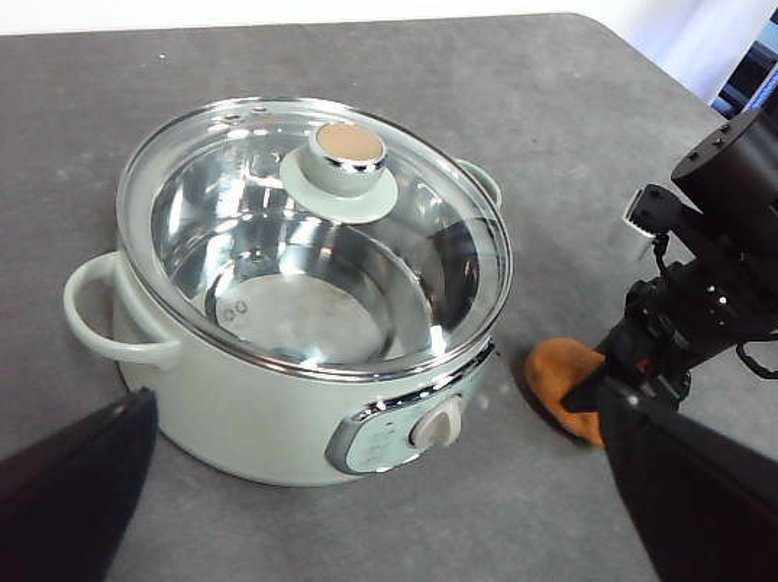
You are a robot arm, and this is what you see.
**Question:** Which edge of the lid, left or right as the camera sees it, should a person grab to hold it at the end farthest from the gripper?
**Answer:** Left.

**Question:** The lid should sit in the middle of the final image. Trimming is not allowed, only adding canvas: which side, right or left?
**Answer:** Left.

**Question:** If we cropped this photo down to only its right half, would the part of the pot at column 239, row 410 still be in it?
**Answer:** No.

